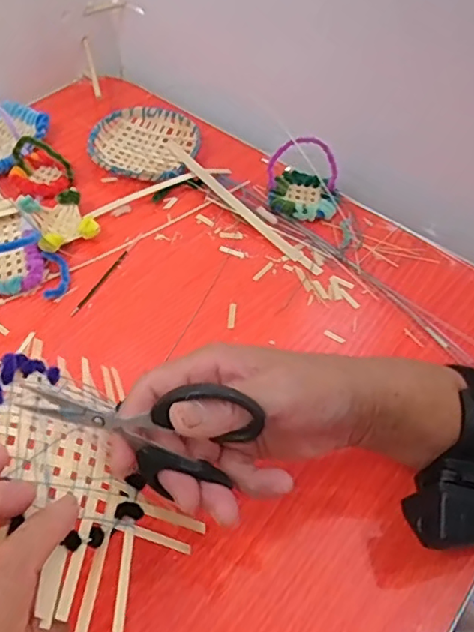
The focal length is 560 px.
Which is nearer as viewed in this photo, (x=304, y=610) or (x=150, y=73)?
(x=304, y=610)

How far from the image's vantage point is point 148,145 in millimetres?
576

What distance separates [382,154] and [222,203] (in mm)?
148

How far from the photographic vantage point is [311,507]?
1.198 feet

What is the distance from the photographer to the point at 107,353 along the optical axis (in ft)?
1.393

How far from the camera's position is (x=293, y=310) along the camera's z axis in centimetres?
46.2

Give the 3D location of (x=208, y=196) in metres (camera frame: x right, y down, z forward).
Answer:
(-0.027, -0.113, 0.524)

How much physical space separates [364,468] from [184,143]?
373 millimetres

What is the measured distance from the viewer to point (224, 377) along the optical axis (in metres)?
0.293

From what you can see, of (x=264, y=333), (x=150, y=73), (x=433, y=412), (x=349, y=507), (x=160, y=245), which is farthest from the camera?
(x=150, y=73)

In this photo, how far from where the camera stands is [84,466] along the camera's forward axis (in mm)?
273

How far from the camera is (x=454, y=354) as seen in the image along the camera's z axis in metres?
0.451

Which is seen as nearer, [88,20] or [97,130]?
[97,130]

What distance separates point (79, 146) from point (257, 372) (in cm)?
37.7

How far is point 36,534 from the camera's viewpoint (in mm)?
222

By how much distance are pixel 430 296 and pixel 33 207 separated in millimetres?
350

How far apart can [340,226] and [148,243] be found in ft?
0.581

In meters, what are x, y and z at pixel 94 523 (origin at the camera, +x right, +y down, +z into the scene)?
(-0.066, 0.096, 0.260)

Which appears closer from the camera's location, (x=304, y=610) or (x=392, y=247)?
(x=304, y=610)

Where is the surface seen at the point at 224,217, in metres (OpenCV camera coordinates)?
(-0.012, -0.092, 0.517)

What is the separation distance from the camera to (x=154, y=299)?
463mm

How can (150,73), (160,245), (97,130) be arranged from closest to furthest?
(160,245) < (97,130) < (150,73)

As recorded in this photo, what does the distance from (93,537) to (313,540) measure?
0.500 feet
